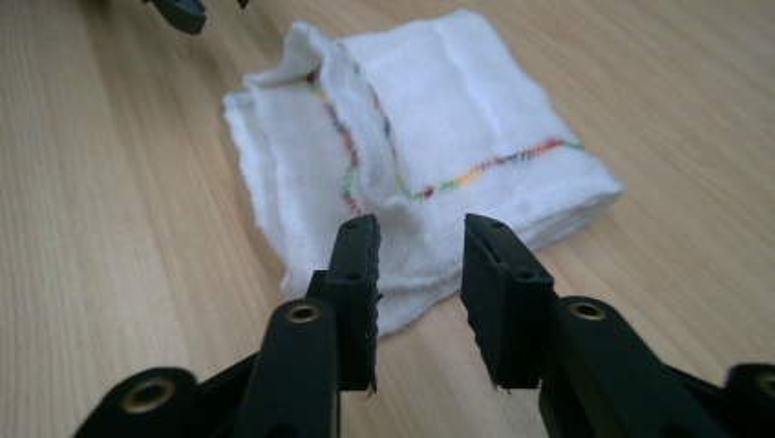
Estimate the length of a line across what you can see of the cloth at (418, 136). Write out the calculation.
True span ~ 13.4 cm
Endpoints: (259, 223), (527, 77)
Span in pixels = sqrt((527 - 259)**2 + (223 - 77)**2) = 305 px
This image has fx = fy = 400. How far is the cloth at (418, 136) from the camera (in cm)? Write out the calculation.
Depth = focal length * true span / span in pixels = 400 * 13.4 / 305 = 17.6 cm
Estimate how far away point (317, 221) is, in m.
0.138
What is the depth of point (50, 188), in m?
0.165
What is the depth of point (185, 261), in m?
0.155
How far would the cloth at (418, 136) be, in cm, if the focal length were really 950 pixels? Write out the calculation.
Depth = focal length * true span / span in pixels = 950 * 13.4 / 305 = 41.7 cm
